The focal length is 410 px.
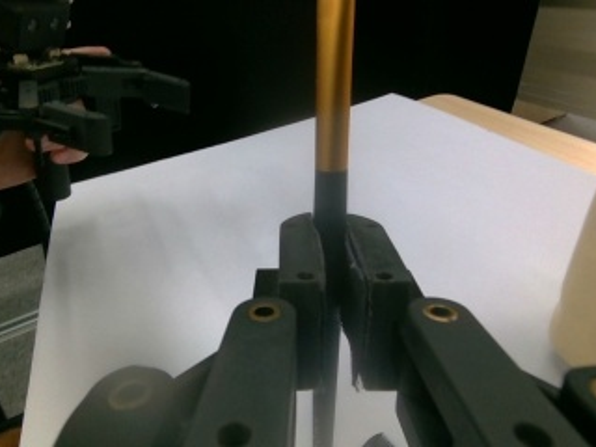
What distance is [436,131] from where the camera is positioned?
0.50 metres

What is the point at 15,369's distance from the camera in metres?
1.09

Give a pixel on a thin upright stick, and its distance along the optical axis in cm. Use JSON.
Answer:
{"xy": [336, 103], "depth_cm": 7.6}

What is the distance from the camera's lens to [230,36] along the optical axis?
746 millimetres

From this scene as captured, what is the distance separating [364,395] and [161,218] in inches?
10.83

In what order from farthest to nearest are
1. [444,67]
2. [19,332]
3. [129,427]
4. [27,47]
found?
[19,332] → [444,67] → [27,47] → [129,427]

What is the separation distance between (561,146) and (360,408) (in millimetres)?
408

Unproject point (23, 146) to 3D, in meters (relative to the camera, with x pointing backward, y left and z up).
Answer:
(-0.325, 0.225, 0.063)

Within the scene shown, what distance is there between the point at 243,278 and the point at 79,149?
0.500 ft

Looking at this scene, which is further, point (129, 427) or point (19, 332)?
point (19, 332)

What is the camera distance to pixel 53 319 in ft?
1.02

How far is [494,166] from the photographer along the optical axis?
1.359ft

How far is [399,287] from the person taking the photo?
0.230 feet

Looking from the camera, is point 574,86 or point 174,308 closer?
point 174,308

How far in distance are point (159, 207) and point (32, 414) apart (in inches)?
9.11

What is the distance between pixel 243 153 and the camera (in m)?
0.52

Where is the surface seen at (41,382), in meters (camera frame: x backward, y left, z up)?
(-0.263, 0.169, -0.105)

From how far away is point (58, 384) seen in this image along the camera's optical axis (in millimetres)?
261
